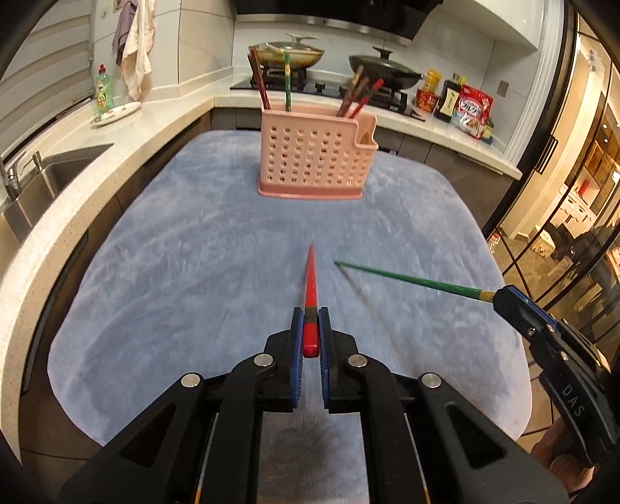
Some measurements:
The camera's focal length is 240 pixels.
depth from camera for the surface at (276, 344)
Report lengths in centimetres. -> Close to 9.5 cm.
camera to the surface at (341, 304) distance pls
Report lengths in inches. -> The camera is 11.0 in from the surface at (341, 304).
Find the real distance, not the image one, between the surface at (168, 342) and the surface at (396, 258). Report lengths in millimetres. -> My estimate is 323 mm.
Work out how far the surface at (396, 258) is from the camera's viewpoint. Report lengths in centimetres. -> Its depth is about 34.1 cm.
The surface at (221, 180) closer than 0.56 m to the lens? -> Yep.
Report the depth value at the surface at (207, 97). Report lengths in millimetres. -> Depth: 626 mm.
